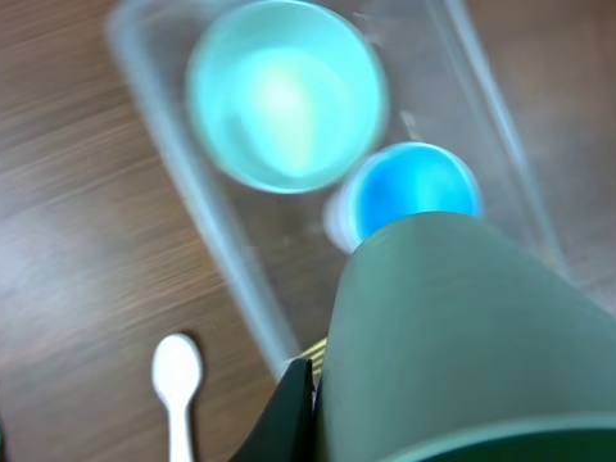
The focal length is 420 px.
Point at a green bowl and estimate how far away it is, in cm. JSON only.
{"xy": [288, 84], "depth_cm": 30.7}
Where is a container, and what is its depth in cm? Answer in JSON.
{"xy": [279, 261], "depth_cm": 32.6}
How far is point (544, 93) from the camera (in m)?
0.359
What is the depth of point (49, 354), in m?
0.301
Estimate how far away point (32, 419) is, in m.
0.300
